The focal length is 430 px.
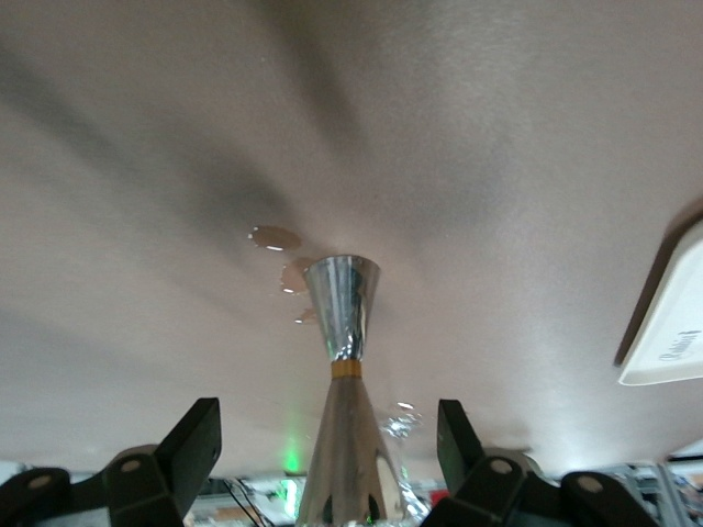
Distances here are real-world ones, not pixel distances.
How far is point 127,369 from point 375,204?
269mm

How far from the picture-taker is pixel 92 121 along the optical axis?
0.133 metres

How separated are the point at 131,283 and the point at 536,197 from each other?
0.203 metres

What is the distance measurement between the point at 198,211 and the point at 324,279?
2.73 inches

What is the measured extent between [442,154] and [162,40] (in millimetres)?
95

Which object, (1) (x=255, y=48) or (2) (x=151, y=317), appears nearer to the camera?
(1) (x=255, y=48)

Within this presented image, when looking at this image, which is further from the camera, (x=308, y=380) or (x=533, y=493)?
(x=308, y=380)

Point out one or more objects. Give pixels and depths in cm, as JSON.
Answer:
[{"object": "silver jigger", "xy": [345, 350], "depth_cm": 20.5}]

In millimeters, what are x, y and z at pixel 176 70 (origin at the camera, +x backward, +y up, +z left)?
(-120, 56, 51)

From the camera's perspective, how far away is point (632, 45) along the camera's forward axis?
0.397ft

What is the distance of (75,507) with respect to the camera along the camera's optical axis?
10.0 cm

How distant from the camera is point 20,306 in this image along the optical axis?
0.237 meters

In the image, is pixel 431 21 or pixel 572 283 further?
pixel 572 283

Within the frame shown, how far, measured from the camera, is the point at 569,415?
0.624 meters

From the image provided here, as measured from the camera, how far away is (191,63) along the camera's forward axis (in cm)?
11.9

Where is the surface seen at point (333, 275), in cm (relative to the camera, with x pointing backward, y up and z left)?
(-21.2, -0.3, 1.1)

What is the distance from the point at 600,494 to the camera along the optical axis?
0.311ft

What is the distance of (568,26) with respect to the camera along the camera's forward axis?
0.379 ft
